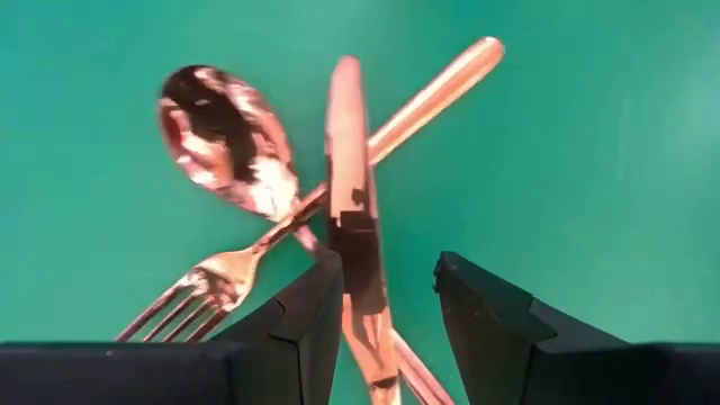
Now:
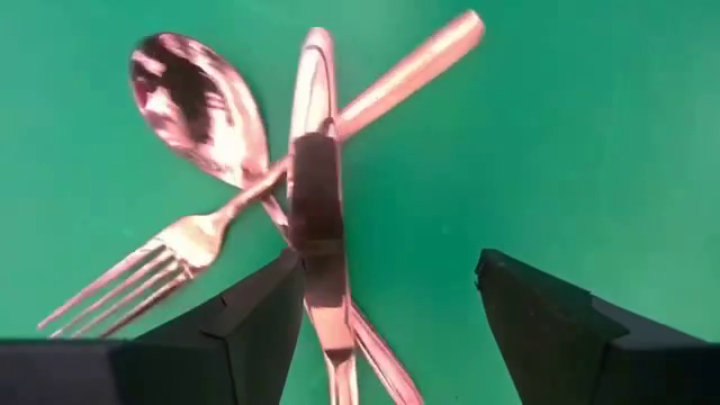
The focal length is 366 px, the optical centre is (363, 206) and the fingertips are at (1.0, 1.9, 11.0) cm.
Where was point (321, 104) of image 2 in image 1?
[352, 129]
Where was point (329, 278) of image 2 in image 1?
[371, 294]
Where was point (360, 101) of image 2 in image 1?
[388, 126]
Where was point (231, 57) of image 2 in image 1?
[261, 89]
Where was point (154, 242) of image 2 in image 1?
[186, 280]
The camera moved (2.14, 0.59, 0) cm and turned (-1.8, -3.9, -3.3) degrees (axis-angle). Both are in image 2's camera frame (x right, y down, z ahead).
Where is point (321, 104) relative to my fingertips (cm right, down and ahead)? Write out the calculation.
Same point in image 1: (352, 129)
Lens distortion: small
Without the rotation = (352, 129) rotated by (1.8, 3.9, 3.3) degrees = (382, 117)
Disparity in x = 382 - 321 = 61 px
Pixels from centre = 382 - 363 = 19 px
Depth = (focal length * move right - pixels from centre * move ahead) / disparity = (366 * 2.14 - 19 * 0) / 61 = (783.24 - 0) / 61 = 783.24 / 61 = 12.8 cm
Right of the camera = (x - centre x) * depth / focal length = (321 - 363) * 12.8 / 366 = -1.5 cm
Down from the camera = (y - centre y) * depth / focal length = (104 - 206) * 12.8 / 366 = -3.6 cm
Offset = (right, down, depth) - fingertips = (-1.5, -3.6, 12.8) - (1.0, 1.9, 11.0) = (-2.5, -5.5, 1.8) cm
Would closing now pinch that exact spot? no
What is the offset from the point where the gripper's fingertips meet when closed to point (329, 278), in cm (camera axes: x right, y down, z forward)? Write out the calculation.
Same point in image 1: (371, 294)
Lens distortion: small
Without the rotation = (371, 294) rotated by (1.8, 3.9, 3.3) degrees = (391, 283)
Disparity in x = 391 - 329 = 62 px
Pixels from centre = 391 - 363 = 28 px
Depth = (focal length * move right - pixels from centre * move ahead) / disparity = (366 * 2.14 - 28 * 0) / 62 = (783.24 - 0) / 62 = 783.24 / 62 = 12.6 cm
Right of the camera = (x - centre x) * depth / focal length = (329 - 363) * 12.6 / 366 = -1.2 cm
Down from the camera = (y - centre y) * depth / focal length = (278 - 206) * 12.6 / 366 = 2.5 cm
Offset = (right, down, depth) - fingertips = (-1.2, 2.5, 12.6) - (1.0, 1.9, 11.0) = (-2.2, 0.6, 1.6) cm
Would closing now pinch that exact spot? maybe
